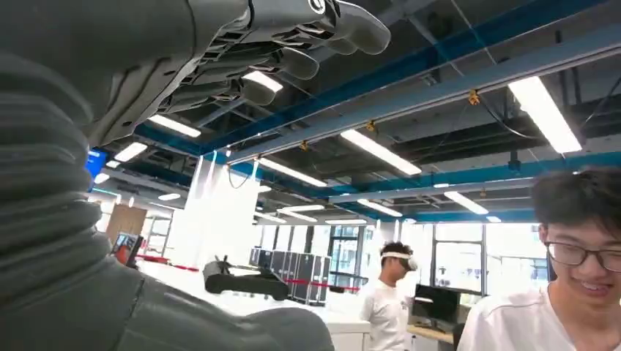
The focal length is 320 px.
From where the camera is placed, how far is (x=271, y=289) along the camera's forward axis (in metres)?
0.652

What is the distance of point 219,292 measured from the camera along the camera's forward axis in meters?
0.614

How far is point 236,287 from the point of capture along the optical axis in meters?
0.626

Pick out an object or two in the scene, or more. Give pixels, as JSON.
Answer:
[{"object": "seated person", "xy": [564, 293]}]

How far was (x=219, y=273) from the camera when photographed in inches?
24.86
